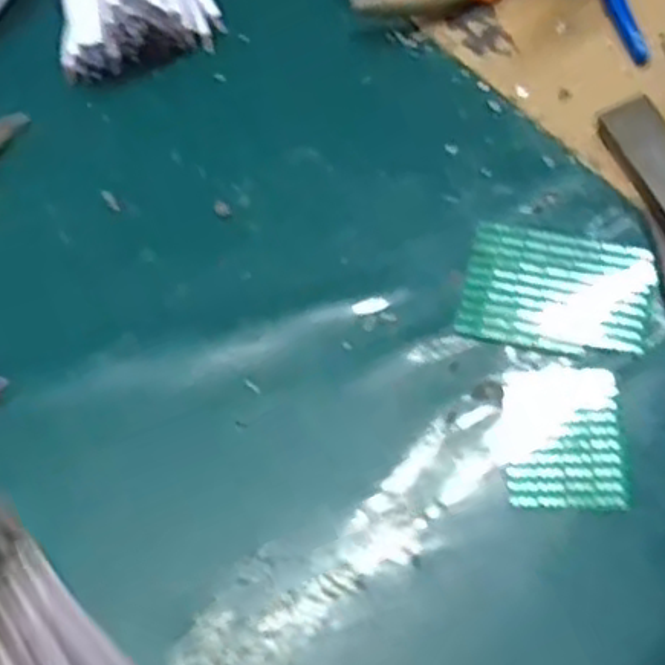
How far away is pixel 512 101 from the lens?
0.544 m

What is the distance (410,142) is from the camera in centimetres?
54.3

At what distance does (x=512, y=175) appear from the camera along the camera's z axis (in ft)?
1.715

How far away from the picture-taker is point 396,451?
450mm

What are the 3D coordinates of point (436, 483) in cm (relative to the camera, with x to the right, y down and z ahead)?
(4.9, 7.1, 43.9)

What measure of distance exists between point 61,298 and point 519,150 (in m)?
0.263

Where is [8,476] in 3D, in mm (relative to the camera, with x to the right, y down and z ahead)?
(-152, 68, 448)

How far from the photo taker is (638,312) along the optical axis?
0.469 metres

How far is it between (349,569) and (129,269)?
0.206 m

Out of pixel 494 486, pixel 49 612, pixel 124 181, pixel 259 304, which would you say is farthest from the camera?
pixel 124 181

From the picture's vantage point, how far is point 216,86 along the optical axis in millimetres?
577

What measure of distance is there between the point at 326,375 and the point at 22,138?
0.239 meters

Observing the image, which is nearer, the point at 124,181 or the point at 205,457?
the point at 205,457

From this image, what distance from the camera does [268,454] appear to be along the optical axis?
455 mm

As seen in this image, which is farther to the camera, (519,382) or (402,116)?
(402,116)

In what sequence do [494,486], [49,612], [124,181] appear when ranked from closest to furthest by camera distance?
[49,612] < [494,486] < [124,181]

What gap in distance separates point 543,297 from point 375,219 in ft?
0.335

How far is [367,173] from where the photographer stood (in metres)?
0.536

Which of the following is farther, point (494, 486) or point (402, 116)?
point (402, 116)

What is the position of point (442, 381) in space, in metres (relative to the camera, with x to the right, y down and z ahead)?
(0.055, 0.024, 0.467)

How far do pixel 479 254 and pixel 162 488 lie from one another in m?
0.201

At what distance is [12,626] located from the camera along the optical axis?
217 millimetres

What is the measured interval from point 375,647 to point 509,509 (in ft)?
0.288
